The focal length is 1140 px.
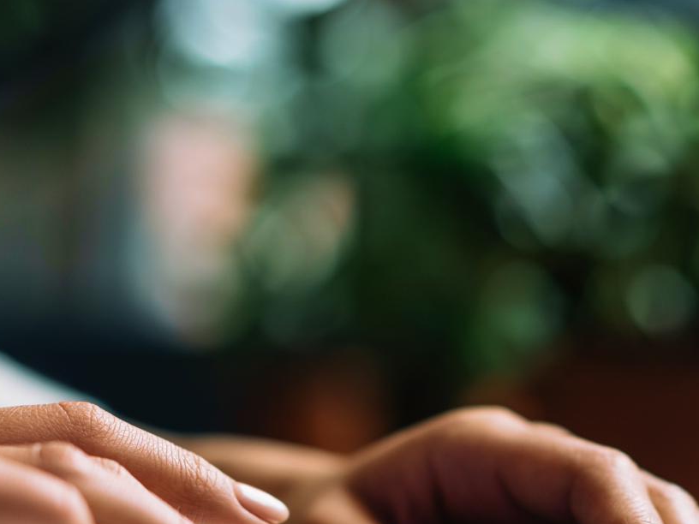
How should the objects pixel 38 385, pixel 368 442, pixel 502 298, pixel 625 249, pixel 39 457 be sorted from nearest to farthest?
pixel 39 457 < pixel 38 385 < pixel 625 249 < pixel 502 298 < pixel 368 442

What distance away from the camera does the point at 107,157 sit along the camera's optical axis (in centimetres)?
193

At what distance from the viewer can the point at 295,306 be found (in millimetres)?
1527

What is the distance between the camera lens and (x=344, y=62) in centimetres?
162

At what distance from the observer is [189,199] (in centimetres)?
201

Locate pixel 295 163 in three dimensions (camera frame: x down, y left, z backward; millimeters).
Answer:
(-131, 72, -1528)

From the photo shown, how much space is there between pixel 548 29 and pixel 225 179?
0.90m

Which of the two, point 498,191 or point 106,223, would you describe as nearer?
point 498,191

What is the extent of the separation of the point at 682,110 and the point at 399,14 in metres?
0.99

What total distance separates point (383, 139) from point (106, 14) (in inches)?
27.8

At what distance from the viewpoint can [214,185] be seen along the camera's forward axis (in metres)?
2.02

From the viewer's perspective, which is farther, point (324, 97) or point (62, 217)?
point (62, 217)

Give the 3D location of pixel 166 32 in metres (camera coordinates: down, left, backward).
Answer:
(-0.38, 0.30, -1.89)

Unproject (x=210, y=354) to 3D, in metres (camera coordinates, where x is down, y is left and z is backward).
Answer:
(0.14, 0.21, -1.73)

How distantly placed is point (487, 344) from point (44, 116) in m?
0.92

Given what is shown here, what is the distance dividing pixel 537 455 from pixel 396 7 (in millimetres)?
1712

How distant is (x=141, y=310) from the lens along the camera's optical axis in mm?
1968

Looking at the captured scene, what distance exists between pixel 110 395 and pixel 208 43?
624 mm

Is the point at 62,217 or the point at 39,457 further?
the point at 62,217

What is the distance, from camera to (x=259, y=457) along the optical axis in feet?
1.68

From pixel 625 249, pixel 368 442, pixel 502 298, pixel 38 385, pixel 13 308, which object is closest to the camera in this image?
pixel 38 385

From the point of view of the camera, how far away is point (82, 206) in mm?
1931

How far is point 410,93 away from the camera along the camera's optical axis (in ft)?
4.36
